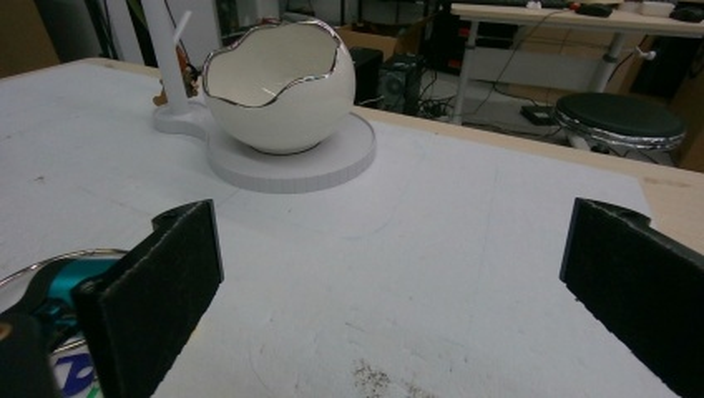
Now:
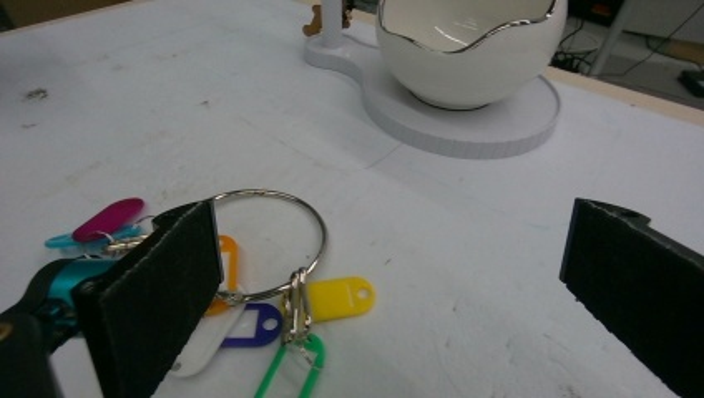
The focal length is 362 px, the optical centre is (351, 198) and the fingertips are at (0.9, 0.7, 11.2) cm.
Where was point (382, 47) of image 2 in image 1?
[211, 109]
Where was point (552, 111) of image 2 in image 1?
[367, 145]
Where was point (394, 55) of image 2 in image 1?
[220, 114]
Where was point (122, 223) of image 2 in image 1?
out of view
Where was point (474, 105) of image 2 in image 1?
[300, 148]
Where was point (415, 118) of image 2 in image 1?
[250, 166]
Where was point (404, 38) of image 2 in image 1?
[221, 100]
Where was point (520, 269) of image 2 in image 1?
[332, 275]
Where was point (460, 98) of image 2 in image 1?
[285, 144]
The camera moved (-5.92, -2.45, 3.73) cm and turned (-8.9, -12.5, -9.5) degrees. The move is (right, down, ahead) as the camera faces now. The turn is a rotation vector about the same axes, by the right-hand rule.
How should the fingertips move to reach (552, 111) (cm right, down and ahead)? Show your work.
In image 1: (367, 145)
Lens distortion: small
Without the rotation = (367, 145) rotated by (8.9, 12.5, 9.5) degrees = (464, 93)
Disparity in x = 464 - 552 = -88 px
Pixels from centre = 464 - 351 = 113 px
Depth = (focal length * move right - pixels from centre * move ahead) / disparity = (362 * (-5.92) - 113 * 3.73) / (-88) = (-2143.04 - 421.49) / (-88) = -2564.53 / (-88) = 29.1 cm
Right of the camera = (x - centre x) * depth / focal length = (552 - 351) * 29.1 / 362 = 16.2 cm
Down from the camera = (y - centre y) * depth / focal length = (111 - 198) * 29.1 / 362 = -7.0 cm
From the fingertips = (right, down, depth) - fingertips = (16.2, -7.0, 29.1) - (0.9, 0.7, 11.2) = (15.3, -7.7, 17.9) cm
If I closed now, would that point be between the fingertips? no
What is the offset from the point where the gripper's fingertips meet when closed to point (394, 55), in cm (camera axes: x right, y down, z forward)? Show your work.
In image 1: (220, 114)
Lens distortion: small
Without the rotation = (220, 114) rotated by (8.9, 12.5, 9.5) degrees = (319, 43)
Disparity in x = 319 - 394 = -75 px
Pixels from centre = 319 - 351 = -32 px
Depth = (focal length * move right - pixels from centre * move ahead) / disparity = (362 * (-5.92) - (-32) * 3.73) / (-75) = (-2143.04 - (-119.36)) / (-75) = -2023.68 / (-75) = 27.0 cm
Right of the camera = (x - centre x) * depth / focal length = (394 - 351) * 27.0 / 362 = 3.2 cm
Down from the camera = (y - centre y) * depth / focal length = (55 - 198) * 27.0 / 362 = -10.7 cm
From the fingertips = (right, down, depth) - fingertips = (3.2, -10.7, 27.0) - (0.9, 0.7, 11.2) = (2.3, -11.4, 15.8) cm
If I closed now, would that point be between the fingertips? no
